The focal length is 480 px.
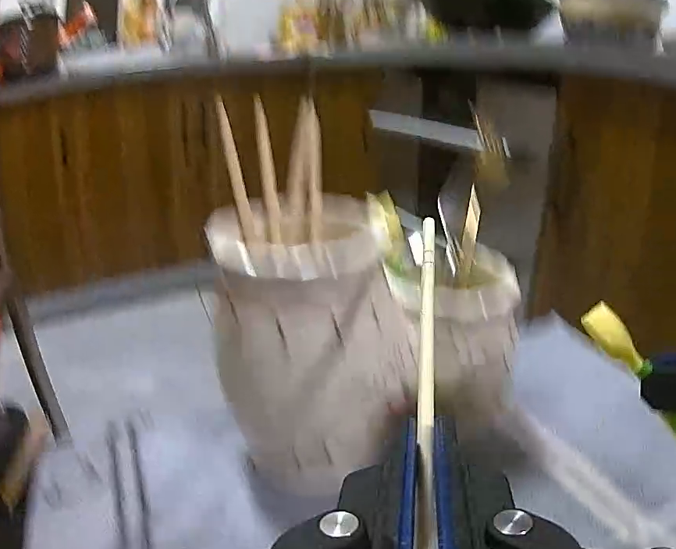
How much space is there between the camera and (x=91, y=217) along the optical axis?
1411 mm

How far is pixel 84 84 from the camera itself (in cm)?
124.9

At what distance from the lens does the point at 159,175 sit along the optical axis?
146.2 centimetres

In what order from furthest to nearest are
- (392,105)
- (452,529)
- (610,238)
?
(392,105), (610,238), (452,529)

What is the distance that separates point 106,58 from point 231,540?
2035mm

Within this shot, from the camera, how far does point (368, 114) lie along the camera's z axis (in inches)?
47.86

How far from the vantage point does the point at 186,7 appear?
1.803 metres

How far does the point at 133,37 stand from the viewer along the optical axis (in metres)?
1.722

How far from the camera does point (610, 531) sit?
7.63 inches

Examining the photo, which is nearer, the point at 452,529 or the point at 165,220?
the point at 452,529

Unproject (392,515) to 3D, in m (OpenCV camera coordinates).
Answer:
(0.009, 0.045, 0.082)

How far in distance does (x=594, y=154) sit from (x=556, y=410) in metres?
0.472

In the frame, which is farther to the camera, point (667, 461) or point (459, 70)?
point (459, 70)

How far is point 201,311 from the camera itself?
5.025ft

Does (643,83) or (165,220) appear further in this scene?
(165,220)

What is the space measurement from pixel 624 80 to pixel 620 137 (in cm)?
8.3

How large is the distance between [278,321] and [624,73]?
1.903 ft

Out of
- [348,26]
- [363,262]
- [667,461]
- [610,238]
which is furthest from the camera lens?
[348,26]

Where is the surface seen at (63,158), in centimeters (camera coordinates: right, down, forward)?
(-87.1, -37.2, 130.3)

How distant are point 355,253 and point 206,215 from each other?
4.818 ft

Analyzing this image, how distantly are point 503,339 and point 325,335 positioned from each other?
108 mm

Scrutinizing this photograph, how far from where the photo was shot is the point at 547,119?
682mm

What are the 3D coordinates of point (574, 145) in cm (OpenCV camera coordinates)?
(34.7, -20.1, 64.2)
